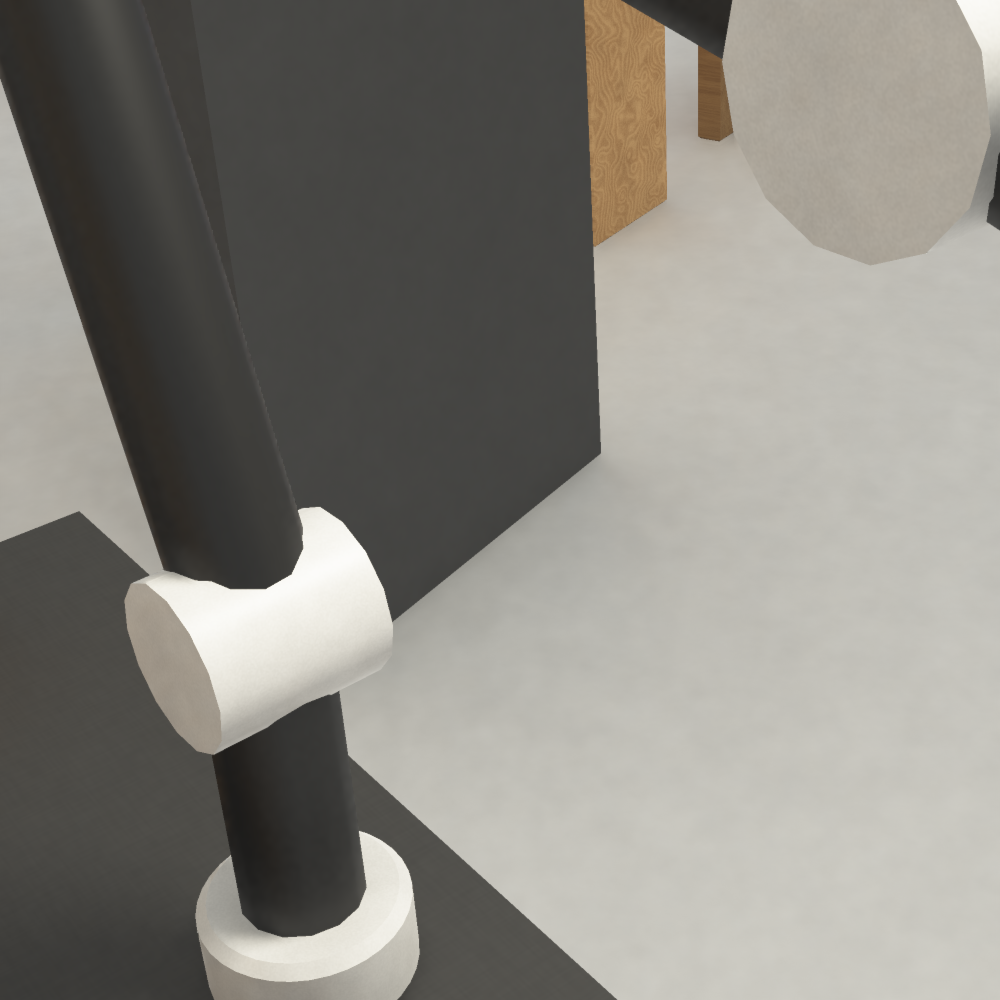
* **pixel (x=259, y=855) camera depth:** 55 cm
* **distance between pixel (x=90, y=949) and pixel (x=342, y=832):** 12 cm
* **pixel (x=270, y=893) → pixel (x=21, y=467) length:** 176 cm
* **d_depth(pixel (x=90, y=949), pixel (x=970, y=201)):** 35 cm
